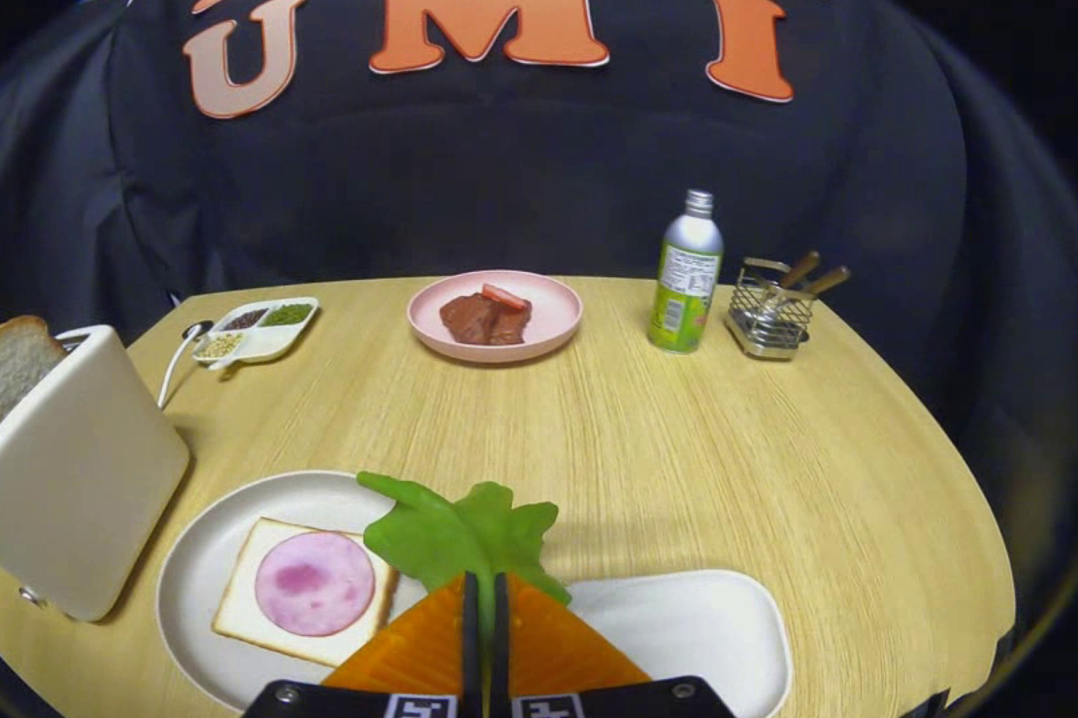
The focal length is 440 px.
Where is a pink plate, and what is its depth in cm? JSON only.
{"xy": [557, 307], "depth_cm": 54.4}
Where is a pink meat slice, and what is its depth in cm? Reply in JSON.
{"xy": [318, 572], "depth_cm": 23.2}
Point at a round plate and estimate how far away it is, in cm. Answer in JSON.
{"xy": [318, 498], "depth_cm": 29.7}
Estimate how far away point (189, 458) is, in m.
0.359
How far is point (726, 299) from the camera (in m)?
0.591
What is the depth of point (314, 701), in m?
0.061
